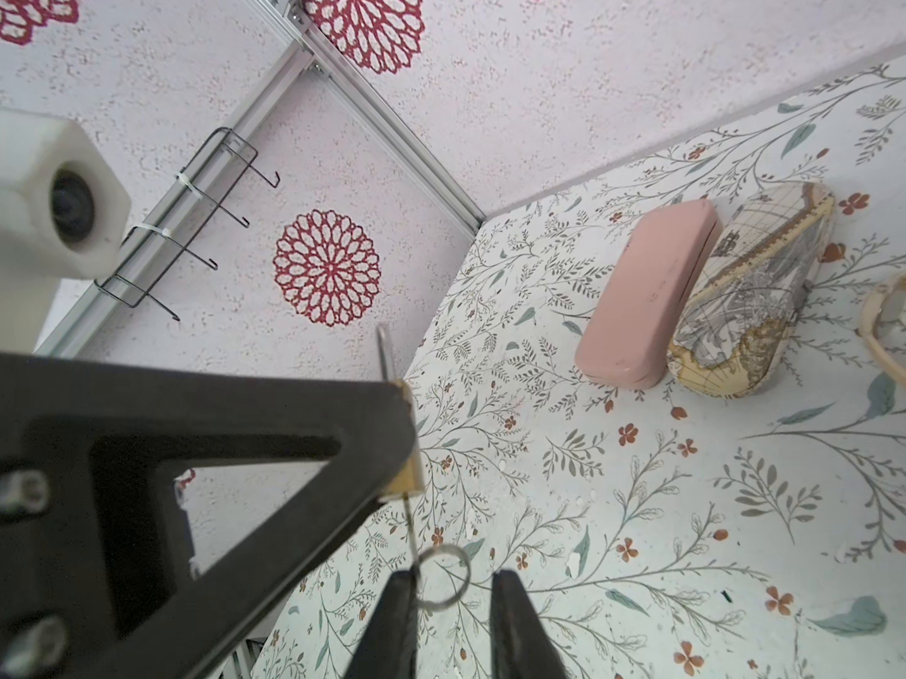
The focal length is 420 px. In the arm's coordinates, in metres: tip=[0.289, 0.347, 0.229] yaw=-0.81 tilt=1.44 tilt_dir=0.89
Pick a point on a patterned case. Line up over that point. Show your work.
Patterned case: at (747, 294)
Going straight down, the gripper lands at: (450, 594)
Offset right in the picture ~ 0.106 m
Offset up in the picture ~ 0.193 m
Picture right, in the arm's axes = (cos(yaw), sin(yaw)) = (cos(-0.81), sin(-0.81)) = (0.689, -0.724)
Picture up, in the arm's axes = (-sin(yaw), cos(yaw)) = (0.724, 0.689)
Move = offset right * picture right + offset up * picture up = 0.106 * (0.689, -0.724) + 0.193 * (0.724, 0.689) = (0.213, 0.056) m
Goal = tip + move = (0.289, 0.347) + (0.213, 0.056) = (0.502, 0.403) m
Distance to move = sqrt(0.213**2 + 0.056**2) = 0.220 m
Already lined up (within 0.02 m)? 0.220 >= 0.02, so no
